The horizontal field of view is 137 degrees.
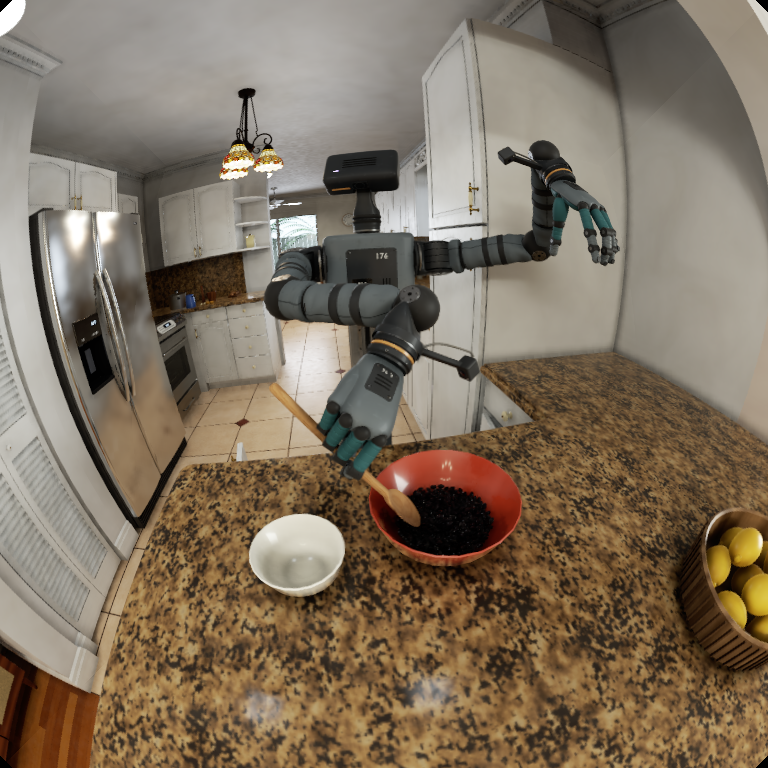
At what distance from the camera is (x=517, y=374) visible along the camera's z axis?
100.2cm

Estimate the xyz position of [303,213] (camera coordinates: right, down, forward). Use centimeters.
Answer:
(-177.4, -375.7, 626.9)

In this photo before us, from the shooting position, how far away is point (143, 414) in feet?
5.31

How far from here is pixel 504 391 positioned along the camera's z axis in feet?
3.12

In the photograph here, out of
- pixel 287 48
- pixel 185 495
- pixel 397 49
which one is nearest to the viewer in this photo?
pixel 185 495

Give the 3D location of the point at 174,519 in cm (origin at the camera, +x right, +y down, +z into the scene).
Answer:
(-38.5, 24.9, 46.8)

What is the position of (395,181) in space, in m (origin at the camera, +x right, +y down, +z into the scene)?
(0.027, -0.469, 0.645)

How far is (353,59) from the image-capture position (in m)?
1.25

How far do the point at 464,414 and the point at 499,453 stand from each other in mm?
666

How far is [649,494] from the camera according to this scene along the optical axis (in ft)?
1.50

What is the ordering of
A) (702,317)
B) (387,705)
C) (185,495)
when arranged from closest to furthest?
(387,705) < (185,495) < (702,317)

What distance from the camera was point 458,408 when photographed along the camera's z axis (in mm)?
1358

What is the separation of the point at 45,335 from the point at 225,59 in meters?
1.75

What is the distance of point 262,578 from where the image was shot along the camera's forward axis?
32.4 centimetres

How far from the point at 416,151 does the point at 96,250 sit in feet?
12.03

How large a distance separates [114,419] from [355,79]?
8.625 feet

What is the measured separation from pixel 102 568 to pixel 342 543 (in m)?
1.68

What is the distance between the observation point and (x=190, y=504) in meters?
0.51

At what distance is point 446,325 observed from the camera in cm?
138.9

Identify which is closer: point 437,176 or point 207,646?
point 207,646

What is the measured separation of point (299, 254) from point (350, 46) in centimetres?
166.9

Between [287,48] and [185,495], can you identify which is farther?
[287,48]
